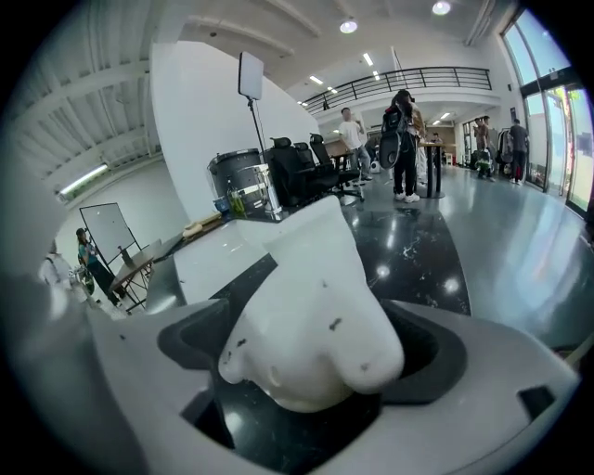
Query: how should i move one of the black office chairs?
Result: hold it by the backrest and roll it slowly, watching out for people nearby.
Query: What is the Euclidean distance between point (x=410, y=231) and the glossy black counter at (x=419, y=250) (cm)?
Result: The distance of point (x=410, y=231) from the glossy black counter at (x=419, y=250) is about 5.9 centimetres.
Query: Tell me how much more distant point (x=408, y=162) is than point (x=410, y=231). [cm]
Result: The difference in camera distance, point (x=408, y=162) minus point (x=410, y=231), is 114.5 centimetres.
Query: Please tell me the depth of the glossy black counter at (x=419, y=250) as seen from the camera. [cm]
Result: The camera is separated from the glossy black counter at (x=419, y=250) by 16.8 centimetres.
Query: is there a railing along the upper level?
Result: yes, a dark one
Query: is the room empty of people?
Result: no, several people are around
